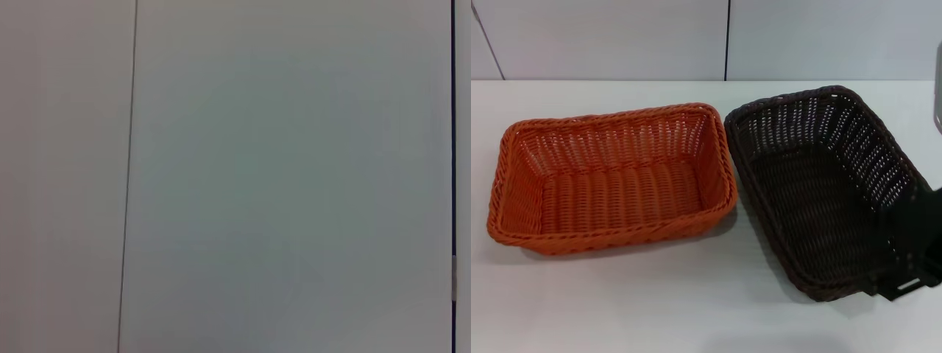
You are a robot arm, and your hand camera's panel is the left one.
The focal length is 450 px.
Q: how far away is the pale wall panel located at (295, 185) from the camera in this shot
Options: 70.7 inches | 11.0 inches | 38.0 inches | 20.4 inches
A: 20.4 inches
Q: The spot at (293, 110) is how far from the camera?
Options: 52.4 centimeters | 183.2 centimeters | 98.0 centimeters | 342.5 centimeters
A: 52.4 centimeters
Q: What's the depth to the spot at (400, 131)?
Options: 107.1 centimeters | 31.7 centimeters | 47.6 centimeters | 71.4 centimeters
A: 47.6 centimeters
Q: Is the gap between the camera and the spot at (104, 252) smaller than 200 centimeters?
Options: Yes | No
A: Yes
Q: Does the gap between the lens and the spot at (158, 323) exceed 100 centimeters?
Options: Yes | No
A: No
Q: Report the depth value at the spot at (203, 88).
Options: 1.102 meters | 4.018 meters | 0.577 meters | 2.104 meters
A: 0.577 meters
